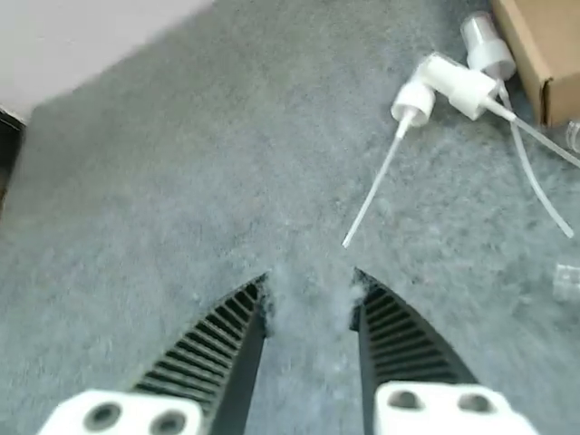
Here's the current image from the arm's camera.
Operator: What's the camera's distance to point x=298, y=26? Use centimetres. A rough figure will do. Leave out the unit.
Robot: 31
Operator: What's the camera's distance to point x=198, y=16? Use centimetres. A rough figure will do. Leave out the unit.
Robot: 38
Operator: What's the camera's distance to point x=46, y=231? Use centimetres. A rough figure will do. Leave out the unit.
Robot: 39
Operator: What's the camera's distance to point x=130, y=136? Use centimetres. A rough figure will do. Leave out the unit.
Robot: 37
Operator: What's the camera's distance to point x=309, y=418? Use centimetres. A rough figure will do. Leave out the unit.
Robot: 23
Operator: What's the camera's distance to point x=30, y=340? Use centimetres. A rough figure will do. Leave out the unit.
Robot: 36
